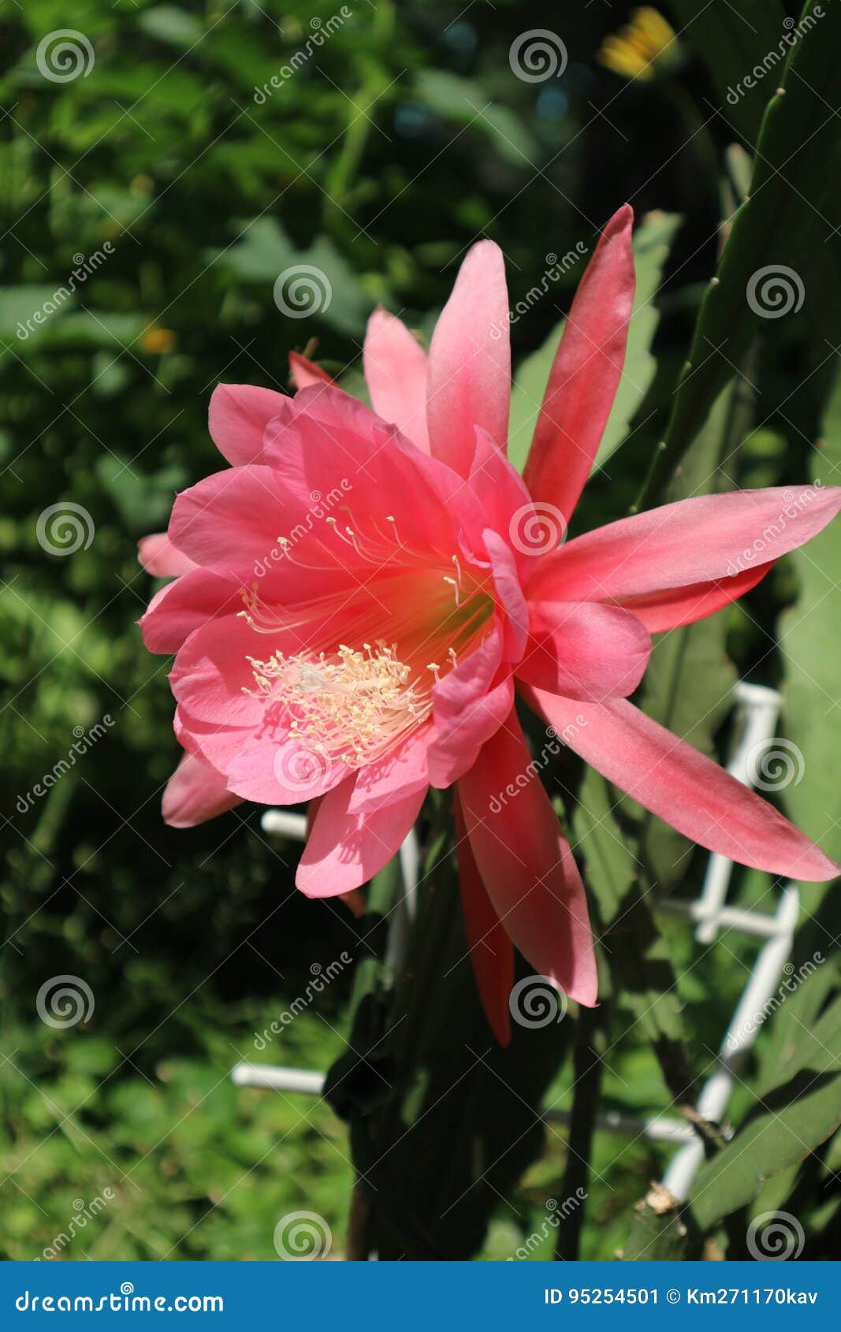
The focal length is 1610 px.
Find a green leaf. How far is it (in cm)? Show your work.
Position in the image: (636, 353)
Edges: (522, 470), (679, 217)
Apparent size = √((679 - 522)² + (470 - 217)²) = 298 px
Physical size ≈ 6.9 cm
Depth = focal length · physical size / apparent size = 1610 · 6.9 / 298 = 37.3 cm
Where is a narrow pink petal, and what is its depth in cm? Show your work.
Position in the image: (586, 372)
Edges: (551, 502), (628, 206)
Apparent size = √((628 - 551)² + (502 - 206)²) = 306 px
Physical size ≈ 6.2 cm
Depth = focal length · physical size / apparent size = 1610 · 6.2 / 306 = 32.6 cm
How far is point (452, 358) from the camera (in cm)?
33.1
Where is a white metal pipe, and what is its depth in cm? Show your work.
Position in the image: (737, 1038)
Edges: (676, 1195), (796, 889)
Apparent size = √((796 - 676)² + (1195 - 889)²) = 329 px
Physical size ≈ 8.5 cm
Depth = focal length · physical size / apparent size = 1610 · 8.5 / 329 = 41.6 cm
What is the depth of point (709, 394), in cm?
35.4
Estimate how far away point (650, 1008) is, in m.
0.36
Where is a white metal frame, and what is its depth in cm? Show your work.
Position in the image: (694, 911)
Edges: (231, 1075), (798, 911)
Apparent size = √((798 - 231)² + (1075 - 911)²) = 590 px
Physical size ≈ 16.1 cm
Depth = focal length · physical size / apparent size = 1610 · 16.1 / 590 = 43.9 cm
